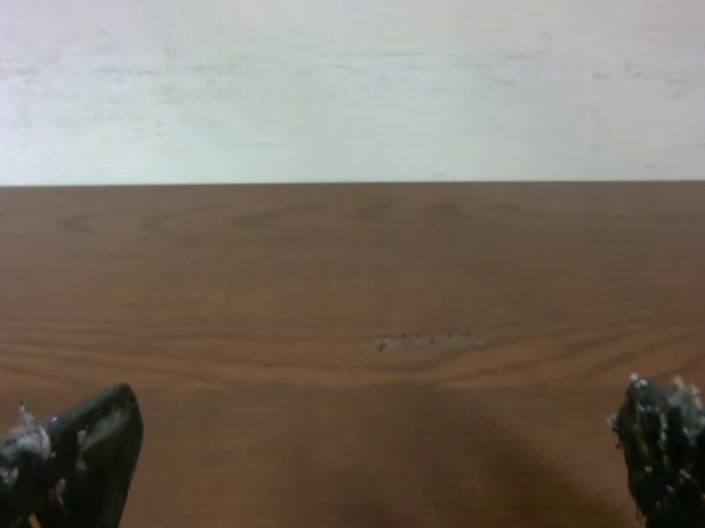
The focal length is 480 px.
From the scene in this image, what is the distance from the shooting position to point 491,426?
29.1 centimetres

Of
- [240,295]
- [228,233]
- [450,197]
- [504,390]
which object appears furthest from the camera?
[450,197]

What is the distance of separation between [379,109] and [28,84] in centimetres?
41.1

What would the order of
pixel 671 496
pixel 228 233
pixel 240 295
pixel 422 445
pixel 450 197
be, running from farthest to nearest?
pixel 450 197
pixel 228 233
pixel 240 295
pixel 422 445
pixel 671 496

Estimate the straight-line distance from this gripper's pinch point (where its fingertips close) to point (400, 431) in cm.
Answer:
20.8

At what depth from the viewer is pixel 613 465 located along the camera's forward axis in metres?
0.264

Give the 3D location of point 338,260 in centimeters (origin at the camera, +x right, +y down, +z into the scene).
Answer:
(-1.3, -0.4, 45.7)

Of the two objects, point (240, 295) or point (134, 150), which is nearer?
point (240, 295)

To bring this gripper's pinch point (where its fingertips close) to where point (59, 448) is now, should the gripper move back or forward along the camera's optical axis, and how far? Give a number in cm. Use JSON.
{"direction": "back", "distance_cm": 2.1}

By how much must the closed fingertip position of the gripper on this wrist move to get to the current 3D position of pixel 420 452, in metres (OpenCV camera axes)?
(0.037, 0.076, 0.182)

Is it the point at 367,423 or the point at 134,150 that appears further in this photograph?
the point at 134,150

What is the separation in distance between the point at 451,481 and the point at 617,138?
1.660 ft

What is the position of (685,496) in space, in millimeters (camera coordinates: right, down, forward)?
(57, 40, 79)

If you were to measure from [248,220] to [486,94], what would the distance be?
31.5cm

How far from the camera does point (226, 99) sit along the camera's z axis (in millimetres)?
568

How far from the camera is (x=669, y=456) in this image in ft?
0.255

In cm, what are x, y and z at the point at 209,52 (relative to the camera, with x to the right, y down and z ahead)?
(-16.1, -24.0, 54.1)

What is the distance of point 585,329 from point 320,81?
1.283 feet

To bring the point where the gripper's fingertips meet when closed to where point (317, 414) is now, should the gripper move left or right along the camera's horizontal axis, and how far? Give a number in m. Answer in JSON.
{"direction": "left", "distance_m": 0.025}

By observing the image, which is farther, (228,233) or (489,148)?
(489,148)

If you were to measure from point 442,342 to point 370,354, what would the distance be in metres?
0.055

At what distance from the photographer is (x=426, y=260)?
0.452 meters

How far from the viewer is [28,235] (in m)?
0.519

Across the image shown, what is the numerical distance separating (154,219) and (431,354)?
363 millimetres

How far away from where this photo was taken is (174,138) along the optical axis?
1.950 feet

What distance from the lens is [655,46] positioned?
524mm

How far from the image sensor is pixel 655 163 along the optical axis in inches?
23.43
